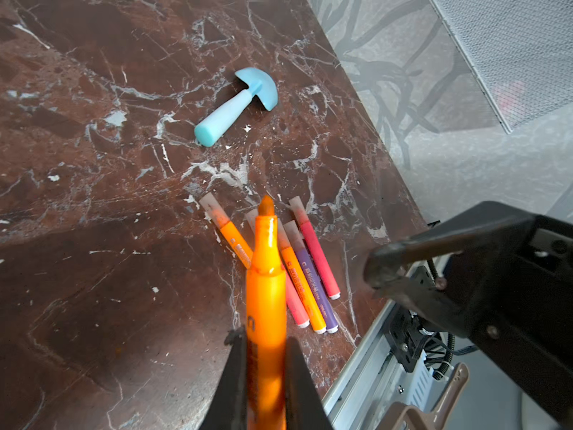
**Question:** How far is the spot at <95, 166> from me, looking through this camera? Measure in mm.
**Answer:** roughly 197 millimeters

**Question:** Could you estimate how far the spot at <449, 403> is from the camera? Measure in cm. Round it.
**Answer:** roughly 32 centimeters

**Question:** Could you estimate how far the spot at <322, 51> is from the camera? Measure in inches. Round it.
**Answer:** roughly 23 inches

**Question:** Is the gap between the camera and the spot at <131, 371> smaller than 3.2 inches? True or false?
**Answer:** false

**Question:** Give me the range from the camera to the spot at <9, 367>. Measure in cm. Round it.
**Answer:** roughly 13 centimeters

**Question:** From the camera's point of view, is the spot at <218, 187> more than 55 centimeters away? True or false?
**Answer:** false

